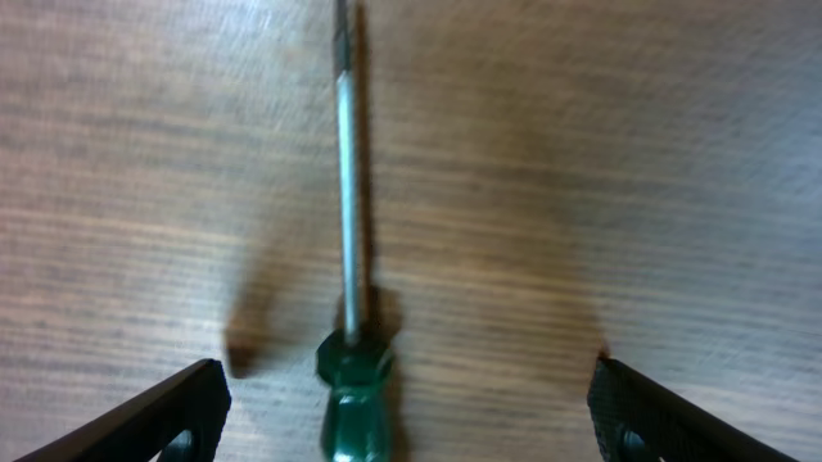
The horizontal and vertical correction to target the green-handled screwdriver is one centimetre to the left and one centimetre up.
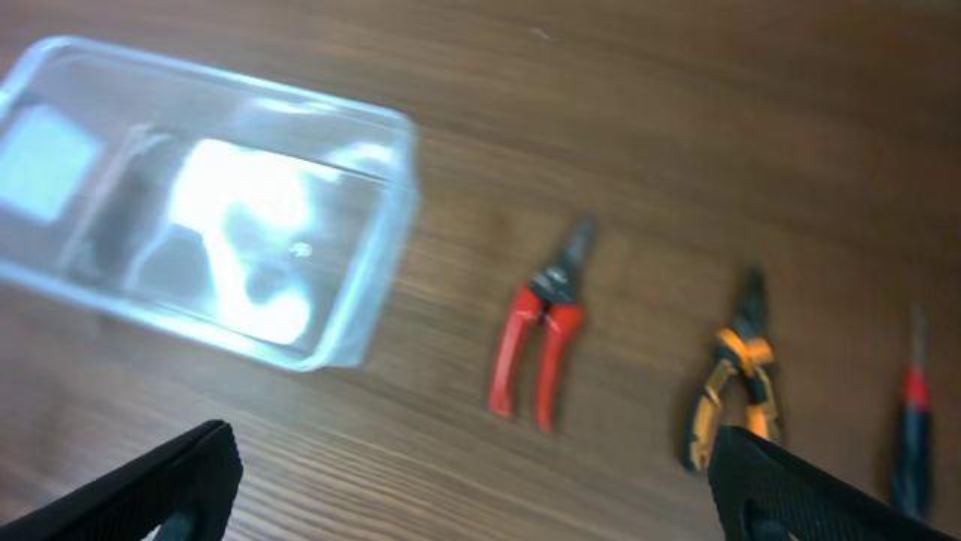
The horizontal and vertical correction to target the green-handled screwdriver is thirty centimetres to the right and eighteen centimetres down.
